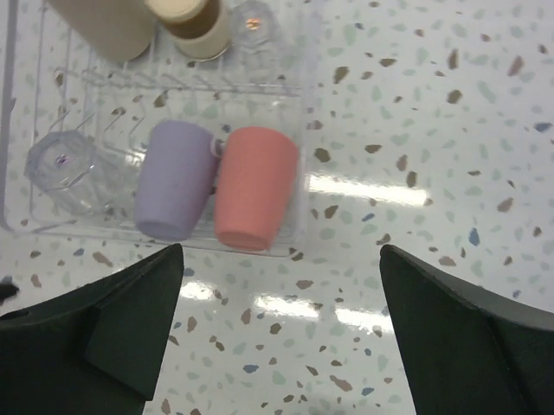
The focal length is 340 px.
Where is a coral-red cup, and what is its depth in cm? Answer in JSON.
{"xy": [254, 184], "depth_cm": 30.8}
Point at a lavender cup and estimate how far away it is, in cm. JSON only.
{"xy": [176, 177], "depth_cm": 31.8}
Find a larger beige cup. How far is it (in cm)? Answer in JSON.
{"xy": [104, 22], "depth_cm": 35.1}
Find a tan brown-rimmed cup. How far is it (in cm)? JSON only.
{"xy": [195, 22], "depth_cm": 33.3}
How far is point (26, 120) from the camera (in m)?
0.449
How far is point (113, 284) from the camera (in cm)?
9.7
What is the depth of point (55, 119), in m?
0.446
